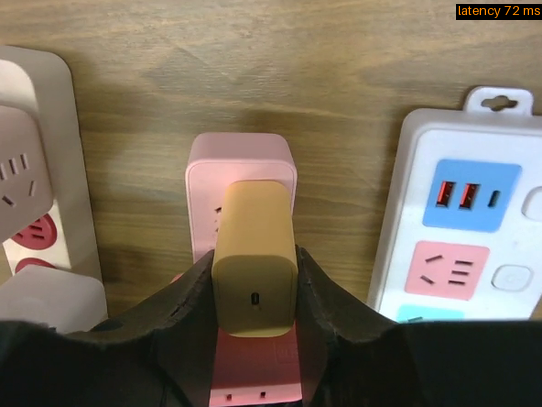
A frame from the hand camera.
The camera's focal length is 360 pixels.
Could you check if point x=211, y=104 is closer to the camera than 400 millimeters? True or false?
True

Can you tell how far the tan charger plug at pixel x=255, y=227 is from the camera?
121 millimeters

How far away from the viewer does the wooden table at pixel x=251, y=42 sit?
172 millimeters

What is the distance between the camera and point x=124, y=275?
264 millimeters

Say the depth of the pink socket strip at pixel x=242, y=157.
142 millimeters

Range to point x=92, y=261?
247 millimeters

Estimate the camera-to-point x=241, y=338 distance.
140 millimeters

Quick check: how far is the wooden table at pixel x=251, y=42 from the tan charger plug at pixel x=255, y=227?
99 millimeters

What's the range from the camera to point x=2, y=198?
160 millimeters

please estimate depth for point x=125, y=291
272 millimeters

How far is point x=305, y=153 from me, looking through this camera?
194 millimeters

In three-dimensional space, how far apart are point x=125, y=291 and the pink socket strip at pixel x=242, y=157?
184 millimeters

